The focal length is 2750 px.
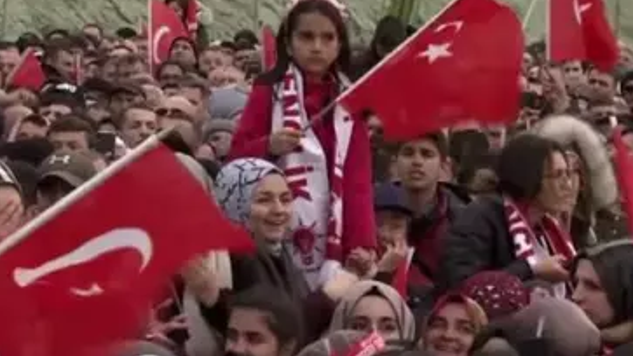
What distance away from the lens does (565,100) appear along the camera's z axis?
1700 cm

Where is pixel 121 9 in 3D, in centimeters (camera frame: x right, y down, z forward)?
(-322, -277, 4537)

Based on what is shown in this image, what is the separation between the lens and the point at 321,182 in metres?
10.6

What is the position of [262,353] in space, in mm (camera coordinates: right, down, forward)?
(-170, 551, 8662)

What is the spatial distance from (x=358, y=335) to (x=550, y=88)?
343 inches

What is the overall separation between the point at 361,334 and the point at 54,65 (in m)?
11.6

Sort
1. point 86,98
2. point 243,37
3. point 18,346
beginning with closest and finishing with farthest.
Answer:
point 18,346 → point 86,98 → point 243,37

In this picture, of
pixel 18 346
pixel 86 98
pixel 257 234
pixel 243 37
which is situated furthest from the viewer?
pixel 243 37

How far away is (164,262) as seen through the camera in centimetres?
686

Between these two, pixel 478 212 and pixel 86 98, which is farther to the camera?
pixel 86 98

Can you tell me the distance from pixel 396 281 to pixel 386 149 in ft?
8.51

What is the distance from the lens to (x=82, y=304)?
22.3ft

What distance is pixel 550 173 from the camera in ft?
34.3

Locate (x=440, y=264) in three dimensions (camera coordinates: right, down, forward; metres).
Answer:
(0.48, 0.33, 10.63)

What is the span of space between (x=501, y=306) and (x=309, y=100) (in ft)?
5.05

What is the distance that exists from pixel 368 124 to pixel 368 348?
3517 mm

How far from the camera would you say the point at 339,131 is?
10648 mm

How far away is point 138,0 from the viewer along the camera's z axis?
46.0 meters

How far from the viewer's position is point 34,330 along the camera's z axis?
672cm

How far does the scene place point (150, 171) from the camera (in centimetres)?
682

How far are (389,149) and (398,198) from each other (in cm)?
145

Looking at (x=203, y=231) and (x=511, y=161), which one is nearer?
(x=203, y=231)

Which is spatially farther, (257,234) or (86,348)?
(257,234)
